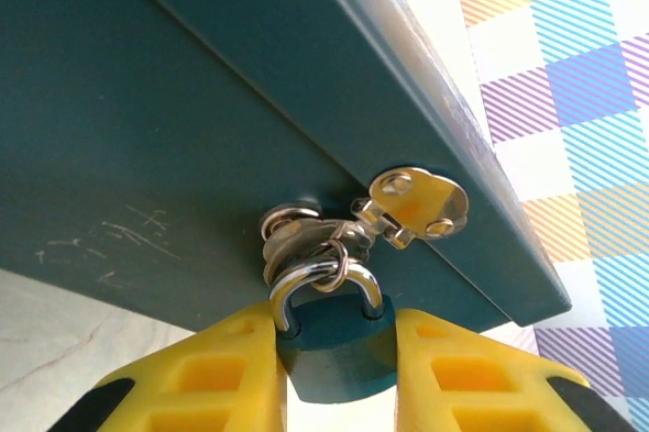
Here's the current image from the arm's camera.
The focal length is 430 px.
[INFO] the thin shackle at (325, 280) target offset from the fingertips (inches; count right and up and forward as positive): (-0.1, 0.8, -0.3)
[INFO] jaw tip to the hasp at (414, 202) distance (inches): 1.5
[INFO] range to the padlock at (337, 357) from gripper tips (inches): 0.6
